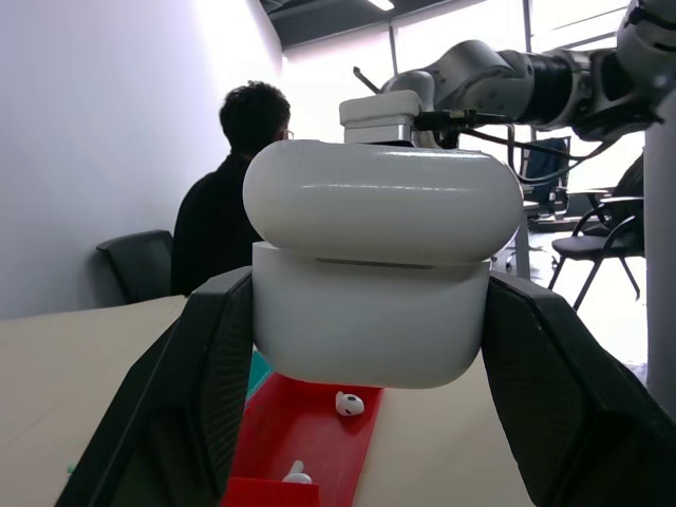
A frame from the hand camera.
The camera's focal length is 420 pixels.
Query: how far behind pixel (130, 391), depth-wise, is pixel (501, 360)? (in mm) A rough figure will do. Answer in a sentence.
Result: The range offset of pixel (501, 360) beyond pixel (130, 391) is 21 mm.
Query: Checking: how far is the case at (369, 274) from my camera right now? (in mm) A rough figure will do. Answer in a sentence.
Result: Measured from the camera, the case at (369, 274) is 86 mm away.
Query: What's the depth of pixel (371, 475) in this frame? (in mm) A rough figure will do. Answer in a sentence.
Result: Pixel (371, 475) has a depth from the camera of 285 mm.
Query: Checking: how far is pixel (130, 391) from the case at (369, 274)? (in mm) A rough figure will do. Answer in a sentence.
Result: The vector from pixel (130, 391) to the case at (369, 274) has a length of 48 mm.
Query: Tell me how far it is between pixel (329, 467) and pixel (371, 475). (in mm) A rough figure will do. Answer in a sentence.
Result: A string stretched from pixel (329, 467) to pixel (371, 475) would measure 30 mm.
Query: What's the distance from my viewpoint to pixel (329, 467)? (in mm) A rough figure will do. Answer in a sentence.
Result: From where the picture was taken, pixel (329, 467) is about 292 mm away.
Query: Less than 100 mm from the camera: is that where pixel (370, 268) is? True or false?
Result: true
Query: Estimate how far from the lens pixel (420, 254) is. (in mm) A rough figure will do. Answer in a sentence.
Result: Judging by eye, pixel (420, 254) is 78 mm from the camera.
